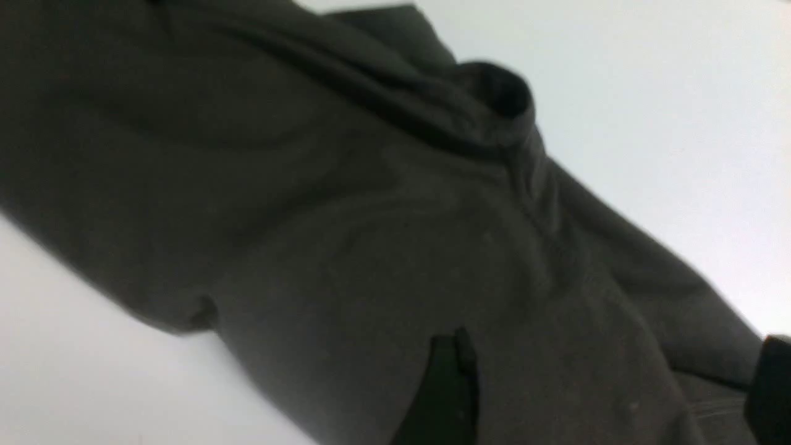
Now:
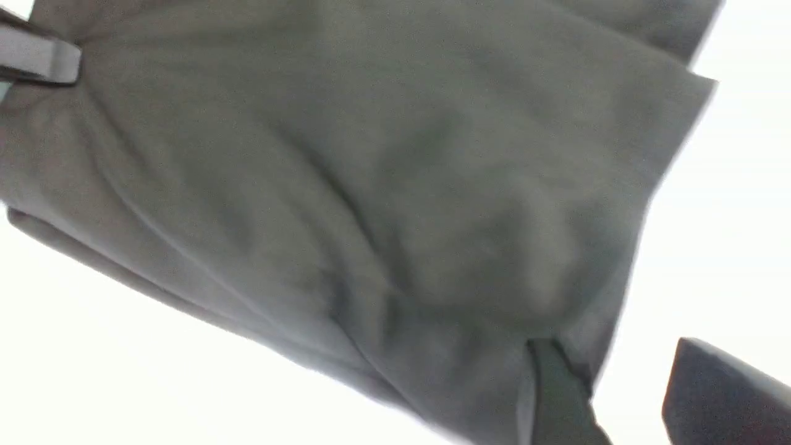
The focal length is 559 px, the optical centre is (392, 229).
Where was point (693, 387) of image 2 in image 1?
on the gripper
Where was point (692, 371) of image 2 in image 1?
on the gripper
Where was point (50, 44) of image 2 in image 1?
out of view
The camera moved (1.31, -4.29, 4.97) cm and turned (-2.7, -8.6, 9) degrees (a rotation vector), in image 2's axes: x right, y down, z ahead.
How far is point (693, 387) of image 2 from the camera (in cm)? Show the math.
Same point in image 1: it moves with the camera, so can't triangulate
Depth ≈ 10.6 cm
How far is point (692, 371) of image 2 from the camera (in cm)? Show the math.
Same point in image 1: it moves with the camera, so can't triangulate
Depth ≈ 10.8 cm
